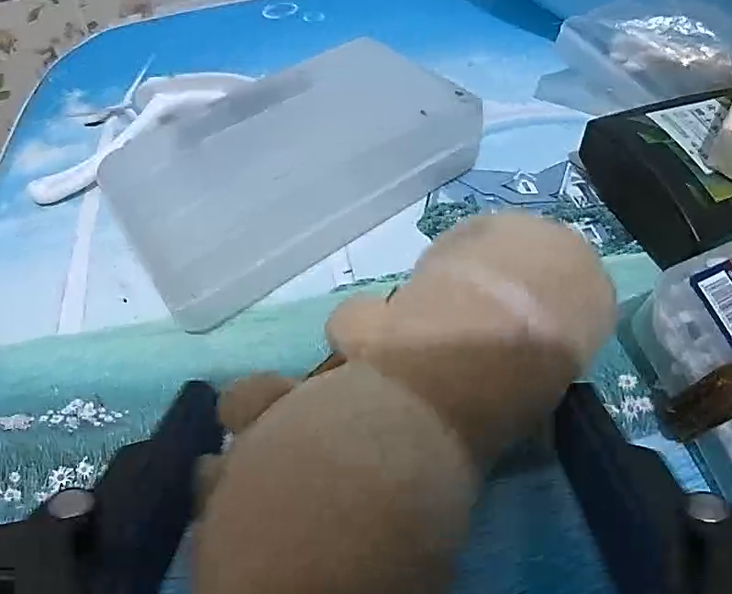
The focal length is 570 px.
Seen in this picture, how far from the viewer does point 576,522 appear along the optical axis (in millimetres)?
120

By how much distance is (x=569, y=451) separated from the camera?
102 millimetres

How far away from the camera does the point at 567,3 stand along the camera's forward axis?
23.2 cm

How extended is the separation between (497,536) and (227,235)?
0.326 ft

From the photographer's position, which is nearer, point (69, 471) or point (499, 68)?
point (69, 471)

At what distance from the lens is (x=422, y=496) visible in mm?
86

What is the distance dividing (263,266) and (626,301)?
0.10m

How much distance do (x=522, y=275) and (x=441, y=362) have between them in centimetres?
2.4

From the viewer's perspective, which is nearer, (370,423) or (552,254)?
(370,423)

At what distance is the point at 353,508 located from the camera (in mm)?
82

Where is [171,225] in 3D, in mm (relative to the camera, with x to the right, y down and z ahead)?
(-52, -18, 143)

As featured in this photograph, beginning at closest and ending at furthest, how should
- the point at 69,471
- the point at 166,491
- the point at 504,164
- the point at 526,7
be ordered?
the point at 166,491 → the point at 69,471 → the point at 504,164 → the point at 526,7

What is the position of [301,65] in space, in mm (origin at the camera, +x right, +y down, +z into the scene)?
(-23, -79, 180)

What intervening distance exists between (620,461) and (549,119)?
0.525ft

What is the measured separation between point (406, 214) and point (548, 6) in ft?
0.53

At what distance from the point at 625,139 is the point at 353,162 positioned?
3.43 inches

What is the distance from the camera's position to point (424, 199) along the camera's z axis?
0.18 m

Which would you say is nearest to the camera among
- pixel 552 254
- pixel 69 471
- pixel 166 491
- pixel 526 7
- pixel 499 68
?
pixel 166 491

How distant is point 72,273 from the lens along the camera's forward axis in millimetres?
172

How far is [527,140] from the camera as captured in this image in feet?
0.66

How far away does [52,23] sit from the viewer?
2.059 ft

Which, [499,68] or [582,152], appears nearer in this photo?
[582,152]

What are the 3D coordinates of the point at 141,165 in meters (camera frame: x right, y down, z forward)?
(-0.068, -0.038, 0.157)
